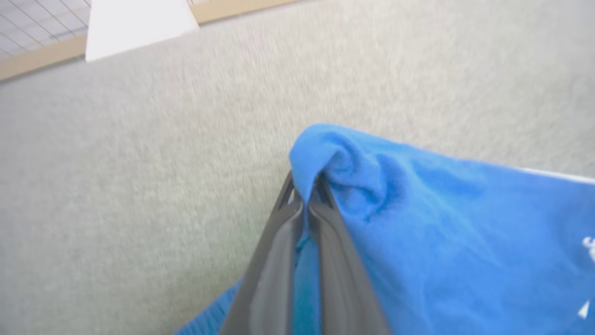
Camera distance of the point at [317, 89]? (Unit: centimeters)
~17.8 cm
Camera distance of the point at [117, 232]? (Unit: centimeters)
~14.4 cm
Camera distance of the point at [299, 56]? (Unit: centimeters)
~19.3 cm
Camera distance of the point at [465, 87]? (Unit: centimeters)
~17.4 cm
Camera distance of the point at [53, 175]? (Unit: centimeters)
~16.1 cm
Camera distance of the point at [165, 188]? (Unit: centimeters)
~15.3 cm
